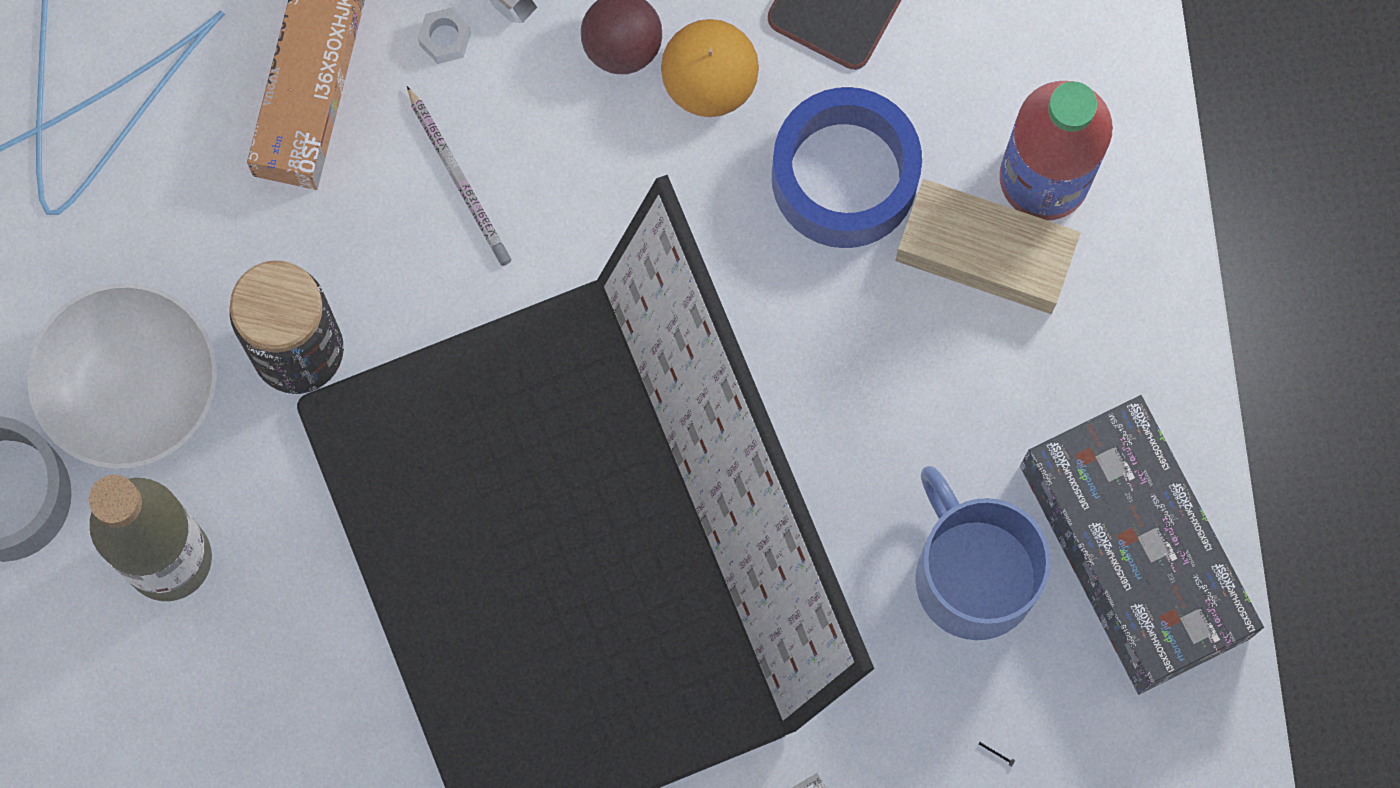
The box at pixel x=1140, y=544 sits 229 cm from the camera.
The picture puts the bowl at pixel x=121, y=375 at a depth of 237 cm.
The camera is separated from the bottle at pixel x=148, y=537 by 218 cm.
distance from the box at pixel x=1140, y=544 to the bottle at pixel x=148, y=537 is roughly 65 cm
